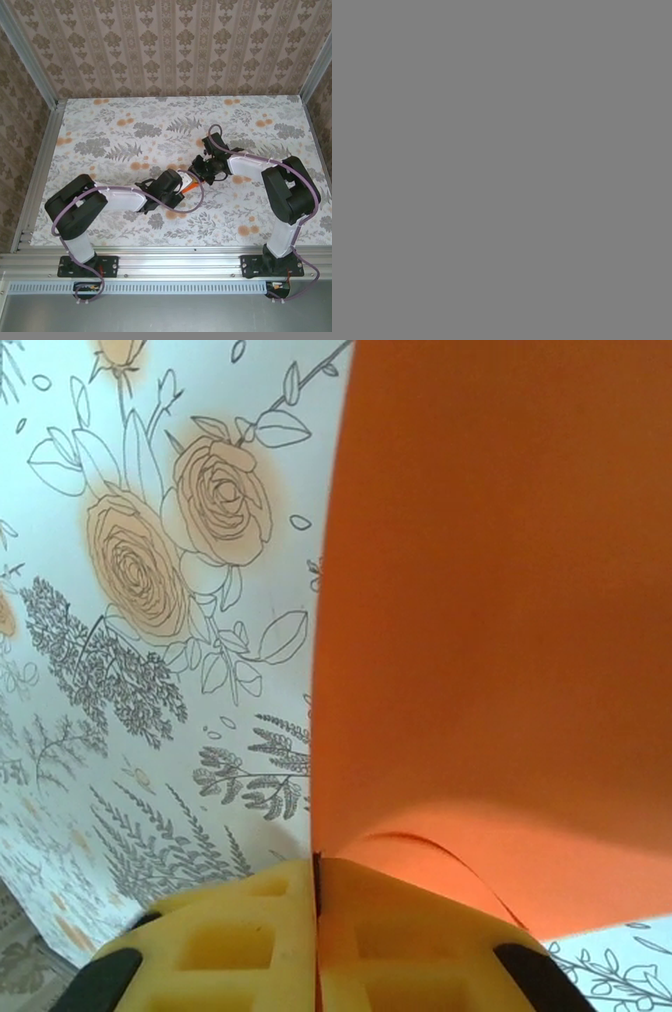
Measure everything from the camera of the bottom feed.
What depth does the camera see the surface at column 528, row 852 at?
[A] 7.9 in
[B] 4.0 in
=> B
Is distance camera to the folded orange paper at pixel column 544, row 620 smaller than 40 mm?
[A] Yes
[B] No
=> B
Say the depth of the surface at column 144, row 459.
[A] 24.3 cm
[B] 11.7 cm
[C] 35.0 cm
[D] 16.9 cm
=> B
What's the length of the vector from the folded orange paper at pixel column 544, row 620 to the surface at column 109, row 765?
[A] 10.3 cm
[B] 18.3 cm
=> B
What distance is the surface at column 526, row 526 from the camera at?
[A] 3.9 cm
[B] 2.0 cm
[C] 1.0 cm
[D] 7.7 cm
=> D
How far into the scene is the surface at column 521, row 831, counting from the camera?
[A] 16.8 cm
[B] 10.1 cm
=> B
